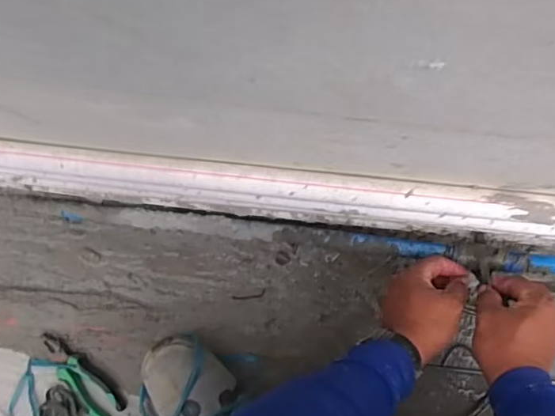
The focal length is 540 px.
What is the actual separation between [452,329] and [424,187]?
16.2 centimetres

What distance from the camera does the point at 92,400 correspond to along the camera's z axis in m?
0.76

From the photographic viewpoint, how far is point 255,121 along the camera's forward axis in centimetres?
36.2

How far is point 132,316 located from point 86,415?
0.16m

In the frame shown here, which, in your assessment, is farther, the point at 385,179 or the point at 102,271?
the point at 102,271

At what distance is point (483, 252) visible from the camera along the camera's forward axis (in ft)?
1.99

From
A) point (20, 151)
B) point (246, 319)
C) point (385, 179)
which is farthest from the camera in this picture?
point (246, 319)

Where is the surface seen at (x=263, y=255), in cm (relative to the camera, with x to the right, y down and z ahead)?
(-1.9, 7.0, 76.0)

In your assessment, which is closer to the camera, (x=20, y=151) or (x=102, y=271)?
(x=20, y=151)

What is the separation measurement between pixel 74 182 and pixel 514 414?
481mm

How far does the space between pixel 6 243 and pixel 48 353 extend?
17.1 cm

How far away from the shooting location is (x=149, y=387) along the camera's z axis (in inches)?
27.29

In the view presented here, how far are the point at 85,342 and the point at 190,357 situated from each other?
0.18 metres

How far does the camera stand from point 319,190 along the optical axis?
48.6cm

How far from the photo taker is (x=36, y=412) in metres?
0.76

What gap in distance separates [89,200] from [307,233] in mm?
312

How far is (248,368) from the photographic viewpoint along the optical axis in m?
0.73

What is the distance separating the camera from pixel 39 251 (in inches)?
31.24

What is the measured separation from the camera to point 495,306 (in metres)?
0.54

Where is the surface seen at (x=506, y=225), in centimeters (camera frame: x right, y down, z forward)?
(20.8, 1.8, 48.8)

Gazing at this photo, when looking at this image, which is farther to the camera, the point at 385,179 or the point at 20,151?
the point at 20,151

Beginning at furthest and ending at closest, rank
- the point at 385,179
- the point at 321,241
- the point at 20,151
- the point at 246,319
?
1. the point at 246,319
2. the point at 321,241
3. the point at 20,151
4. the point at 385,179

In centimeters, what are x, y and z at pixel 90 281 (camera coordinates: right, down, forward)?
(-26.9, 11.0, 78.2)
